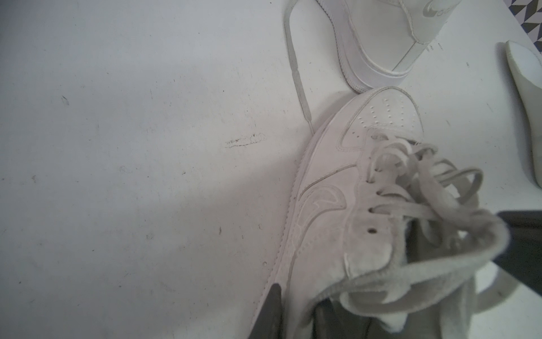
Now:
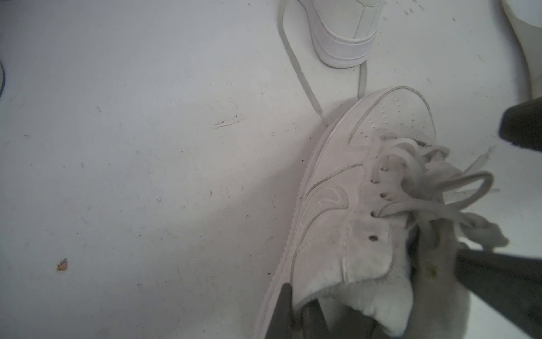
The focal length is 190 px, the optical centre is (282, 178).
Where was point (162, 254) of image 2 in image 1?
[151, 316]
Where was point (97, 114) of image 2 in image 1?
[63, 107]
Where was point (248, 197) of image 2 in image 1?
[265, 241]
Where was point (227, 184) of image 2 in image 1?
[241, 223]
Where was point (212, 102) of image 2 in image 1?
[225, 115]
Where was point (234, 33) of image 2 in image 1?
[254, 34]
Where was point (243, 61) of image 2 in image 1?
[264, 70]
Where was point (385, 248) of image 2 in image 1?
moved
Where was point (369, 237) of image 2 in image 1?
moved
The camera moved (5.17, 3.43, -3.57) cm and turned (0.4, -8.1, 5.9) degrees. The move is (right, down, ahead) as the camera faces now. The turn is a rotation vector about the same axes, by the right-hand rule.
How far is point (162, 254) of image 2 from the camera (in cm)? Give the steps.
In image 1: (151, 316)
Lens distortion: small, but non-square pixels can throw off triangulation
Depth by eye ≈ 18.6 cm
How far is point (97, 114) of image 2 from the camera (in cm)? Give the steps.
In image 1: (63, 107)
Lens distortion: small
Corrected for the turn = (63, 107) rotated by (-0.4, 8.1, -5.9) degrees = (113, 136)
Shift in y = 136 - 114 = 22 px
Pixels from centre = 136 - 178 = -42 px
Depth = (focal length × move down - pixels from centre × move ahead) / shift = (190 × 3.43 - (-42) × (-3.57)) / 22 = (651.7 - 149.94) / 22 = 501.76 / 22 = 22.8 cm
